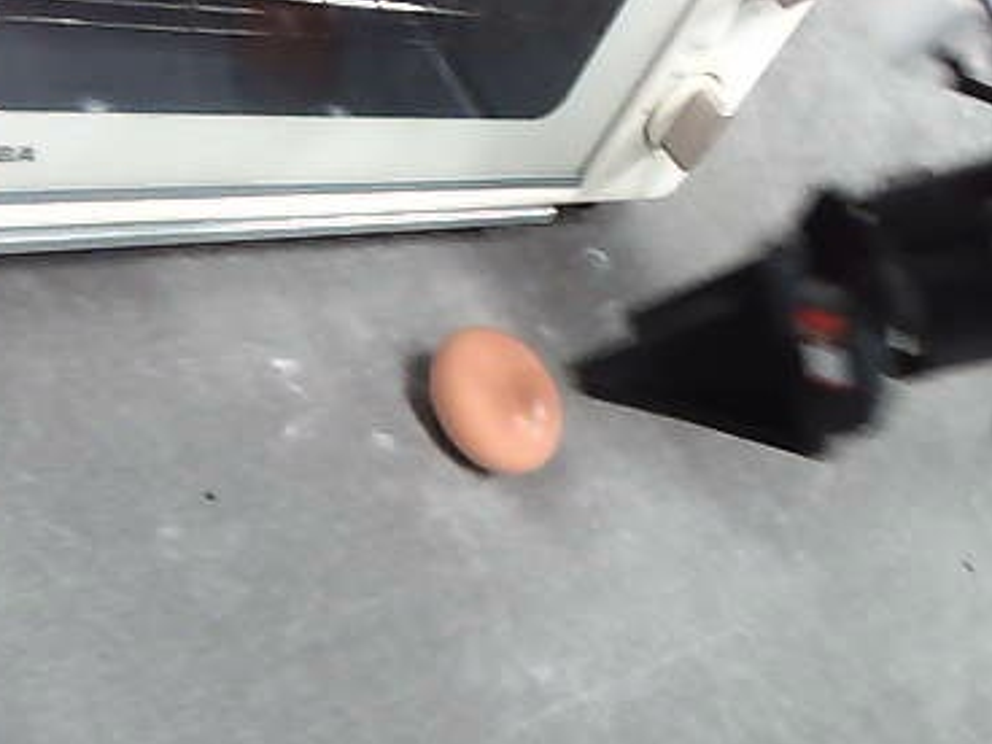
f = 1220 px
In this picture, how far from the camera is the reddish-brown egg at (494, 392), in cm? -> 44.0 cm
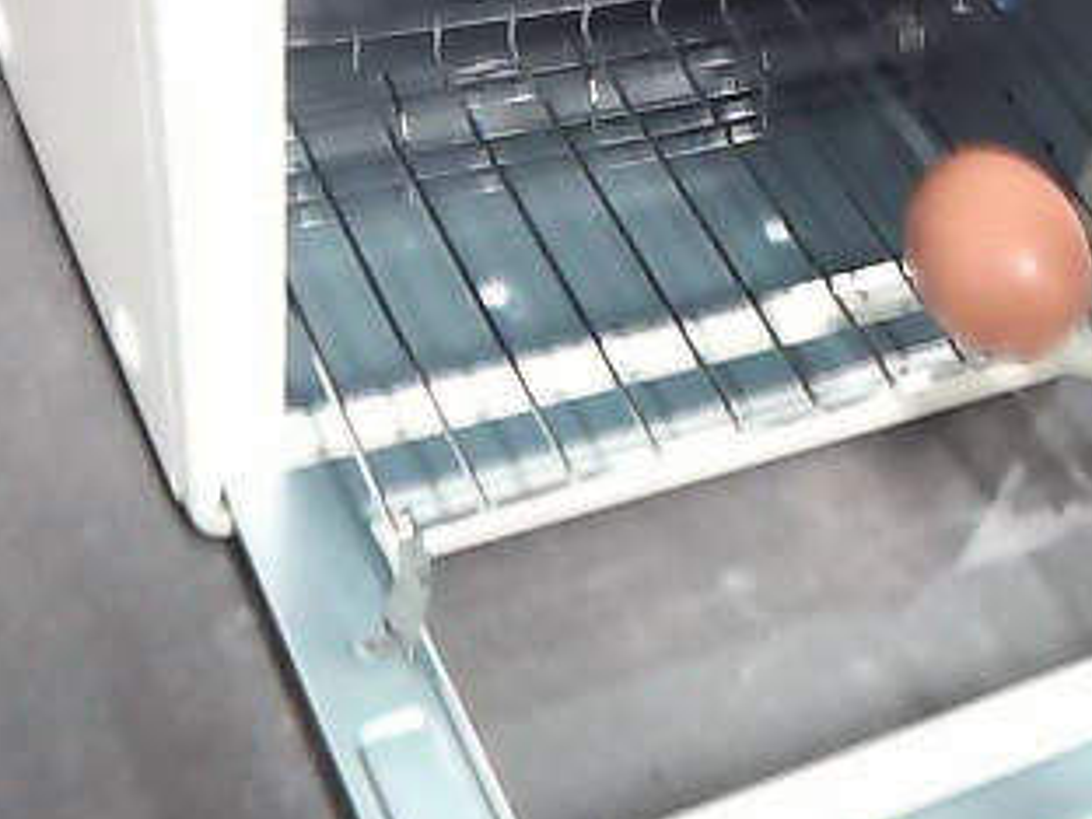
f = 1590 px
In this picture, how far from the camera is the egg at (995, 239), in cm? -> 38.1 cm
